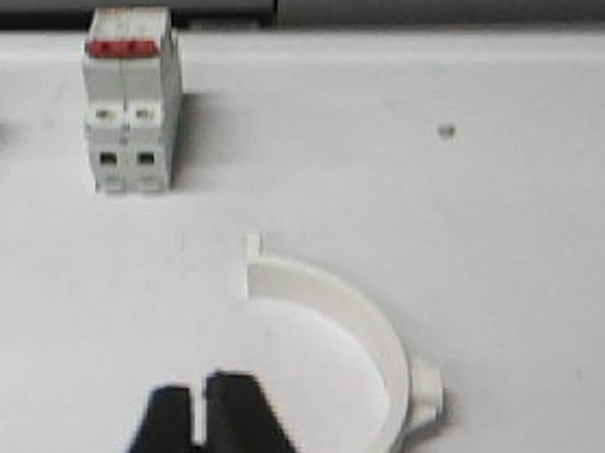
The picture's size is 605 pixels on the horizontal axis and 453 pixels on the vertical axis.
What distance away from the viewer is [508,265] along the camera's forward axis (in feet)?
1.498

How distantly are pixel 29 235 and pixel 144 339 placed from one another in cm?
8.3

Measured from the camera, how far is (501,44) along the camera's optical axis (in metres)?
0.571

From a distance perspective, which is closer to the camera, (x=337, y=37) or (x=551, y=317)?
(x=551, y=317)

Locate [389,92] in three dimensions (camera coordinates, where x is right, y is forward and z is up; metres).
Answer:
(0.043, 0.542, 0.068)

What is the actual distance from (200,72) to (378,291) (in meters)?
0.175

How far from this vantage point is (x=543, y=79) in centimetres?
54.9

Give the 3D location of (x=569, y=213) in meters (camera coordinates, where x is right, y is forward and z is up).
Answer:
(0.115, 0.479, 0.006)

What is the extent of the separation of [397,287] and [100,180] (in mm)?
142

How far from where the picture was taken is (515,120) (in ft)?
1.721

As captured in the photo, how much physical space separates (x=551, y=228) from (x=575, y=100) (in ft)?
0.302

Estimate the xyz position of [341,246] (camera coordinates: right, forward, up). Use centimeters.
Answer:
(1.7, 46.4, -0.8)

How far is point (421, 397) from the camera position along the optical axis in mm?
390

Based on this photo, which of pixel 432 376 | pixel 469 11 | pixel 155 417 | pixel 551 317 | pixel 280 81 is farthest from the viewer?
pixel 469 11

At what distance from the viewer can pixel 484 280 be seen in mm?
451

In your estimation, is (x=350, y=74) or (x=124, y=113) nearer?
(x=124, y=113)

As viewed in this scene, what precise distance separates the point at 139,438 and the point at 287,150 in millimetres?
416

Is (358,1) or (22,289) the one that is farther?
(358,1)

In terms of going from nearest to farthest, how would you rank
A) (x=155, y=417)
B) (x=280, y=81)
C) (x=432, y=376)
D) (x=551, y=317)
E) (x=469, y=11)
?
(x=155, y=417) < (x=432, y=376) < (x=551, y=317) < (x=280, y=81) < (x=469, y=11)

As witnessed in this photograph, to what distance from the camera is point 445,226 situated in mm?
473

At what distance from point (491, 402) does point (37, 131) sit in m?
0.255

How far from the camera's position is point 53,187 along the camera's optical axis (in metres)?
0.490

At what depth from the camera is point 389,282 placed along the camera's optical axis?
1.474ft
